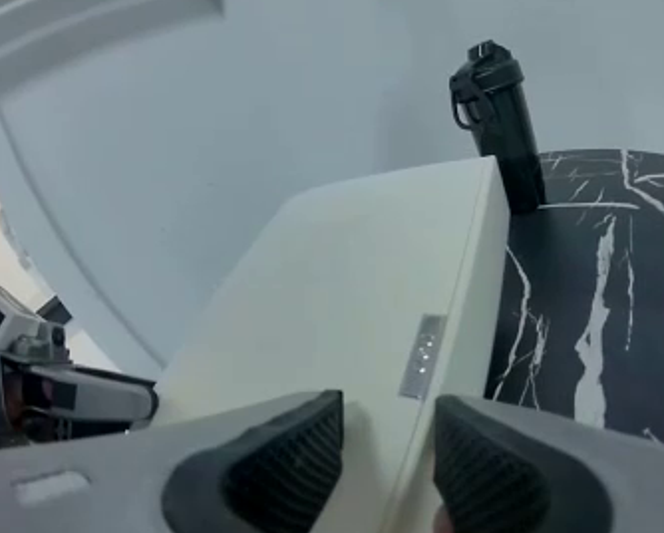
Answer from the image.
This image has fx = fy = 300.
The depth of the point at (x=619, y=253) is 8.2 inches.
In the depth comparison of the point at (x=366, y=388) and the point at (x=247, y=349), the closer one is the point at (x=366, y=388).
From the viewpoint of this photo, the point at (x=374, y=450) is 4.2 inches away.
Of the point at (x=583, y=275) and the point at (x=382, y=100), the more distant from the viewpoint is the point at (x=382, y=100).
